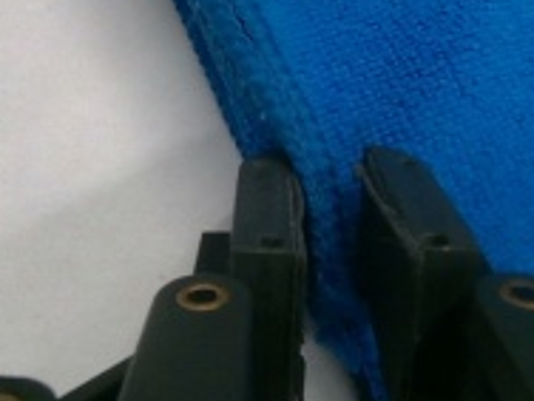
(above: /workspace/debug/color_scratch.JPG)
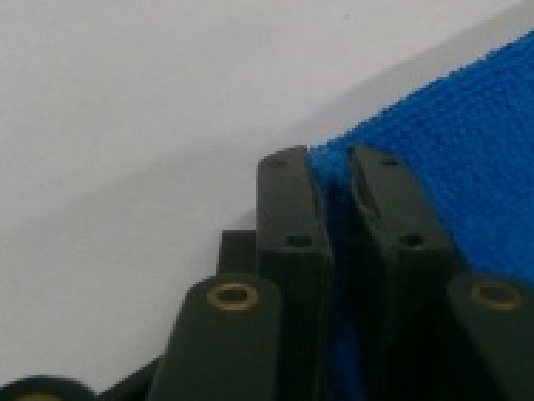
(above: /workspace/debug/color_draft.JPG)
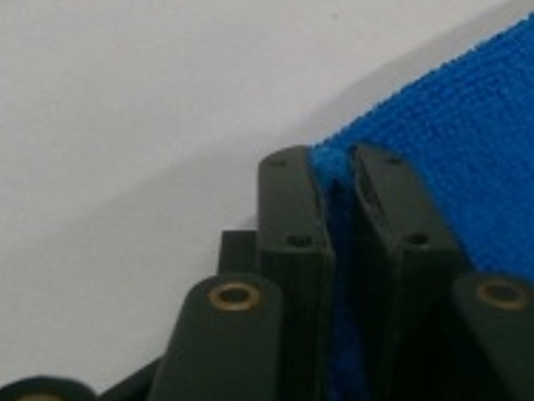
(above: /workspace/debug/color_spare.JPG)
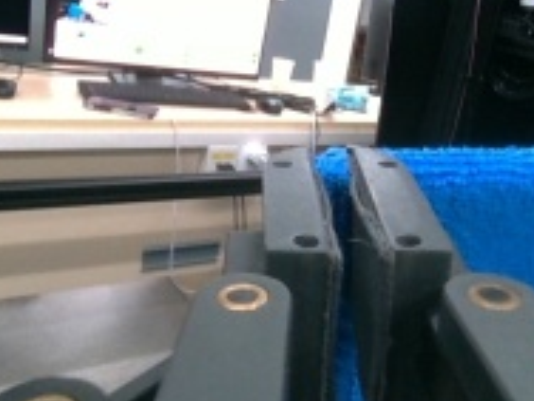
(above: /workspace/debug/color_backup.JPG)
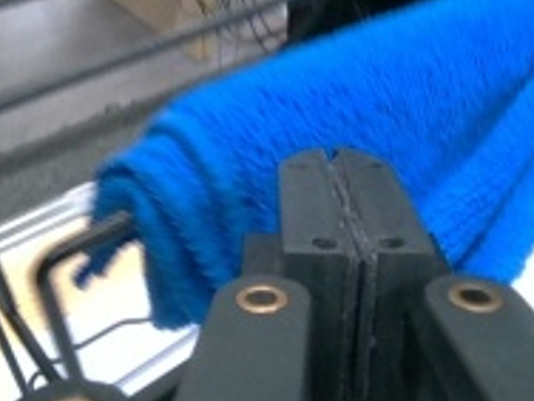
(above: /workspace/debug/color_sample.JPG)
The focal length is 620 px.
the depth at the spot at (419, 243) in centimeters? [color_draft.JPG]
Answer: 7.5
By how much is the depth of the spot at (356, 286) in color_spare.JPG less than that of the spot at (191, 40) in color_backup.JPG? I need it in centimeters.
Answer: 161.3
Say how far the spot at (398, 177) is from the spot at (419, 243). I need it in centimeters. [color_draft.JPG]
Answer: 1.5
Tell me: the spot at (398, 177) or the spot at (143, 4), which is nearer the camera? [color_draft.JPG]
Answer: spot at (398, 177)
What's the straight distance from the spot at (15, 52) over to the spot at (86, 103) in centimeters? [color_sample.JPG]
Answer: 35.2
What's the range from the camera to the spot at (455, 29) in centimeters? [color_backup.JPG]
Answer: 132.4
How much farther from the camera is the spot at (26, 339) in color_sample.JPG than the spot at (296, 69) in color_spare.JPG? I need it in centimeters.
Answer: 6.1
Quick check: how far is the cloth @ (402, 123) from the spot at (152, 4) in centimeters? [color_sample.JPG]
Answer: 183.4
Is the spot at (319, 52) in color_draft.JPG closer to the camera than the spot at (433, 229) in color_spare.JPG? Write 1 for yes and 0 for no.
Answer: 0
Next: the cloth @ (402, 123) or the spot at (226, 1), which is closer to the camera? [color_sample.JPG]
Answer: cloth @ (402, 123)
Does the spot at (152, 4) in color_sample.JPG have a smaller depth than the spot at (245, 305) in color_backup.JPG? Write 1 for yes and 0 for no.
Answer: 0
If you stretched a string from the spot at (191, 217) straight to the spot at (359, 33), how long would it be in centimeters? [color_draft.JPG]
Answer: 5.6
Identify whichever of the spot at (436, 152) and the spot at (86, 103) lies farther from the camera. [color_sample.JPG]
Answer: spot at (86, 103)
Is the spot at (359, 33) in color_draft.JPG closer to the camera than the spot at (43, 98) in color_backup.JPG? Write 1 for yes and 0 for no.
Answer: 1
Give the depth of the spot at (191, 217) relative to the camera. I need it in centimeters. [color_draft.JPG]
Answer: 11.3
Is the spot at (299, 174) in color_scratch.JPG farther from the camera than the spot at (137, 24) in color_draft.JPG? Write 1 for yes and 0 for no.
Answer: 0
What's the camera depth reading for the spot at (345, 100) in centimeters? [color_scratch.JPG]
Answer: 10.3
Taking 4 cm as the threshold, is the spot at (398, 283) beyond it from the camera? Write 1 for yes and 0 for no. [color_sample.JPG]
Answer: 1
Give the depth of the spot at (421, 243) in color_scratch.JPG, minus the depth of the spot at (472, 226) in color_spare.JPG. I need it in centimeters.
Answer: -2.5
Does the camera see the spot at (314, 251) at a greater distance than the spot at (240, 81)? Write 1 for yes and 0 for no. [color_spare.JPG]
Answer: 0
